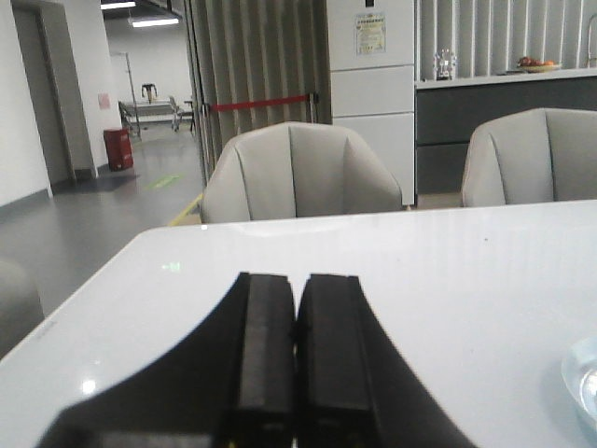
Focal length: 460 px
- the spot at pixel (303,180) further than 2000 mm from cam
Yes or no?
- no
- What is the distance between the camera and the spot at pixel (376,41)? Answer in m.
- 3.034 m
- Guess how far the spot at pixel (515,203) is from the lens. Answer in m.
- 1.067 m
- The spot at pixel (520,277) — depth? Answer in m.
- 0.595 m
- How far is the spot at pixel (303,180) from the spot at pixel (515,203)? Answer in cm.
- 51.0 cm
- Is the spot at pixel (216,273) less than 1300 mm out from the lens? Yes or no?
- yes
